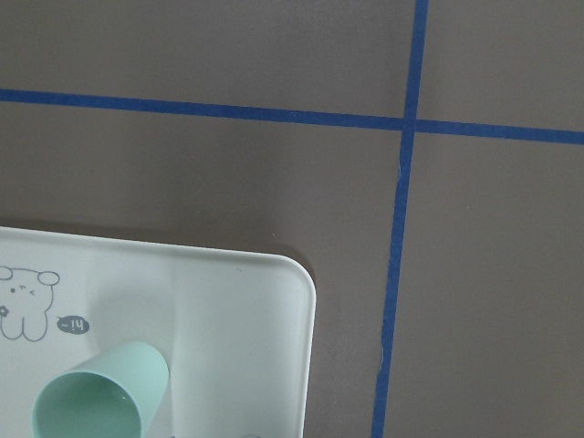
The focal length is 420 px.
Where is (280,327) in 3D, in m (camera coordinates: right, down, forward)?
(-0.010, 0.092, 0.351)

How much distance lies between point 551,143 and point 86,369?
0.384 meters

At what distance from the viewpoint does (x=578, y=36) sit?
0.328m

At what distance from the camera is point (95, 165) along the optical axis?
35.4cm

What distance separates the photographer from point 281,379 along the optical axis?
0.354m

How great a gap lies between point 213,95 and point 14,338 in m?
0.271

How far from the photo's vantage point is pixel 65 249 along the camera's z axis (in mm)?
356

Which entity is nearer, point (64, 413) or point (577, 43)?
point (64, 413)

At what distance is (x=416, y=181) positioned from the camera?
1.121 ft

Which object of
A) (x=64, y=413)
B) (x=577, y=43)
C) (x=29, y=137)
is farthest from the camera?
(x=29, y=137)

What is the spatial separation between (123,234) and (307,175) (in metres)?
0.163

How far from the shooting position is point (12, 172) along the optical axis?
358mm

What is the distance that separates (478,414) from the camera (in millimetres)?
351

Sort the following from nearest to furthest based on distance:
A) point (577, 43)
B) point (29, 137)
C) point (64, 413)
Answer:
point (64, 413), point (577, 43), point (29, 137)

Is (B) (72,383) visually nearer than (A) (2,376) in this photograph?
Yes

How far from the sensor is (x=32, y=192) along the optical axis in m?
0.358

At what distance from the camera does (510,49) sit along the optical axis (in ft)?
1.088

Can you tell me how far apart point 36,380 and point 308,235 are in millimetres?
270

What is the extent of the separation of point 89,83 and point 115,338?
0.216m

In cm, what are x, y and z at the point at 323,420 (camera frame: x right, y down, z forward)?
(2.6, 17.1, 35.5)

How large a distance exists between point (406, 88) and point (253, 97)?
12.4 cm

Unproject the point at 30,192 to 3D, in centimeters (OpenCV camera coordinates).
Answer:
(-22.3, -2.1, 35.8)
